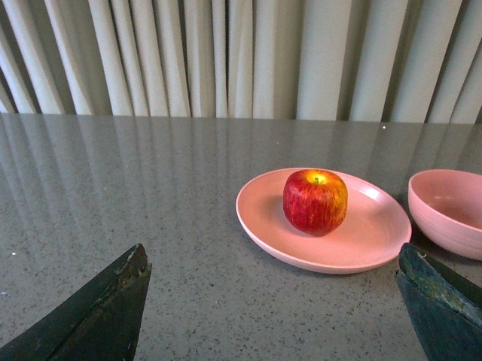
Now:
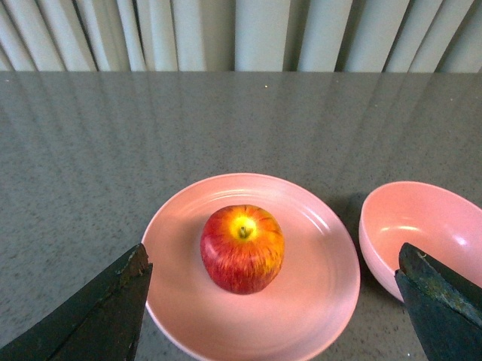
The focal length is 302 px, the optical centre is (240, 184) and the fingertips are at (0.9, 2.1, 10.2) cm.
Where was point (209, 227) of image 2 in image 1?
[292, 177]
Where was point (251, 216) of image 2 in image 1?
[322, 173]
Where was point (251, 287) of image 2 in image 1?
[323, 219]
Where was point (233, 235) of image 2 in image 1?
[309, 180]
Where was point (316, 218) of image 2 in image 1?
[372, 199]
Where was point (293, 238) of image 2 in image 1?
[353, 211]
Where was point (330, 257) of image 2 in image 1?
[386, 224]
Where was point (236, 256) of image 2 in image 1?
[313, 190]
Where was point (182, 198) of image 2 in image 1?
[264, 179]
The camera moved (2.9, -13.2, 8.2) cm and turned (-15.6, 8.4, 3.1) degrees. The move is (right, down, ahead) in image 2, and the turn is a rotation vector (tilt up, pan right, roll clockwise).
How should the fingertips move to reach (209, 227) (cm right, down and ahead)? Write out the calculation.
Match in image 1: (292, 177)
Lens distortion: small
With the camera's turn undone = (292, 177) rotated by (15.6, -8.4, -3.1) degrees = (246, 91)
Disparity in y = 91 - 227 = -136 px
Pixels from centre = 91 - 184 = -93 px
Depth = (focal length · move down - pixels from centre · move ahead) / disparity = (302 · (-13.2) - (-93) · 8.2) / (-136) = (-3986.4 - (-762.6)) / (-136) = -3223.8 / (-136) = 23.7 cm
Right of the camera = (x - centre x) · depth / focal length = (209 - 240) · 23.7 / 302 = -2.4 cm
Down from the camera = (y - centre y) · depth / focal length = (227 - 184) · 23.7 / 302 = 3.4 cm
From the fingertips = (right, down, depth) - fingertips = (-2.4, 3.4, 23.7) - (0.9, 2.1, 10.2) = (-3.3, 1.3, 13.5) cm
If I closed now, would that point be between the fingertips? no
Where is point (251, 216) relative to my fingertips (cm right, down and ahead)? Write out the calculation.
Match in image 1: (322, 173)
Lens distortion: small
With the camera's turn undone = (322, 173) rotated by (15.6, -8.4, -3.1) degrees = (276, 86)
Disparity in y = 86 - 216 = -130 px
Pixels from centre = 86 - 184 = -98 px
Depth = (focal length · move down - pixels from centre · move ahead) / disparity = (302 · (-13.2) - (-98) · 8.2) / (-130) = (-3986.4 - (-803.6)) / (-130) = -3182.8 / (-130) = 24.5 cm
Right of the camera = (x - centre x) · depth / focal length = (251 - 240) · 24.5 / 302 = 0.9 cm
Down from the camera = (y - centre y) · depth / focal length = (216 - 184) · 24.5 / 302 = 2.6 cm
From the fingertips = (right, down, depth) - fingertips = (0.9, 2.6, 24.5) - (0.9, 2.1, 10.2) = (0.0, 0.5, 14.3) cm
If I closed now, would that point be between the fingertips? no
